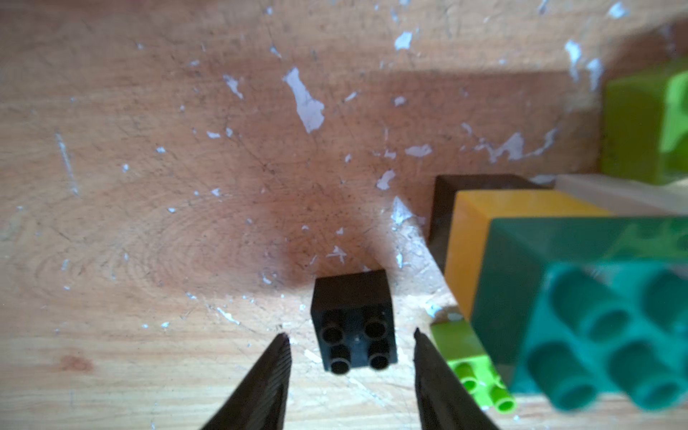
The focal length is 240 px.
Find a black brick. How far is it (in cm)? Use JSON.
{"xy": [354, 320], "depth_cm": 9.2}
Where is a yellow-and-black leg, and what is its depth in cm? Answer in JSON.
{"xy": [480, 230], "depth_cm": 6.3}
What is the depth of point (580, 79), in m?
0.083
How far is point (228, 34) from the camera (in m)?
0.077
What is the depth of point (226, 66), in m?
0.080
